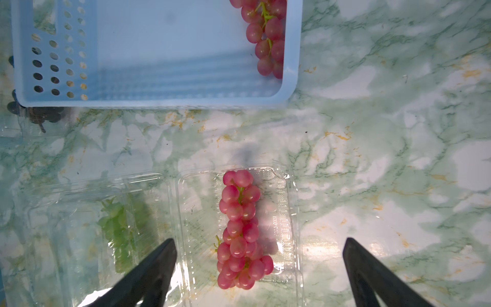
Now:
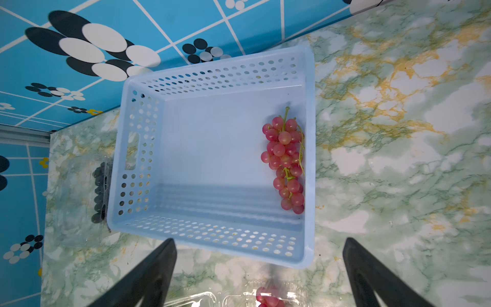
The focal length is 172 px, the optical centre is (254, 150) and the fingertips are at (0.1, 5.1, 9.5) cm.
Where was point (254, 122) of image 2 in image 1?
out of view
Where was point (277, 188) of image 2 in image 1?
[252, 42]
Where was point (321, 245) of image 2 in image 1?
[309, 120]
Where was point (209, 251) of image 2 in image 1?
[169, 146]
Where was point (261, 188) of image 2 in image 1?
[233, 53]
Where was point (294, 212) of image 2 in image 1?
[276, 75]
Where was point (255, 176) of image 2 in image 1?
[225, 38]
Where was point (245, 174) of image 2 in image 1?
[212, 36]
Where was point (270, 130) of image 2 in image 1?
out of view
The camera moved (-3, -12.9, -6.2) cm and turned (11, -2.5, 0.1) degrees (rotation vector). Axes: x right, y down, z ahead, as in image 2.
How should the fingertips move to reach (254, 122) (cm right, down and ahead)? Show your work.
Same point in image 1: out of view, so can't triangulate
Estimated depth ≈ 31.3 cm
Right of the camera ≈ 0.0 cm
Down from the camera ≈ -4.8 cm
Offset = (right, down, depth) − fingertips = (0.0, -4.8, 31.3) − (0.1, 5.1, 9.5) = (-0.1, -9.9, 21.8) cm
Is that point where the fingertips would close? no
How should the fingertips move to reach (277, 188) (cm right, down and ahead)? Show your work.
Same point in image 1: (252, 42)
Lens distortion: small
With the camera's turn undone = (252, 42) rotated by (-11, 2.5, -0.1) degrees = (259, 84)
Shift in y = 84 − 188 = -104 px
Pixels from centre = 84 − 150 = -66 px
Depth = (focal length × move down − pixels from centre × move ahead) / shift = (172 × (-12.9) − (-66) × (-6.2)) / (-104) = (-2218.8 − 409.2) / (-104) = -2628 / (-104) = 25.3 cm
Right of the camera ≈ 3.4 cm
Down from the camera ≈ 5.3 cm
Offset = (right, down, depth) − fingertips = (3.4, 5.3, 25.3) − (0.1, 5.1, 9.5) = (3.3, 0.2, 15.8) cm
Is that point where the fingertips would close? no
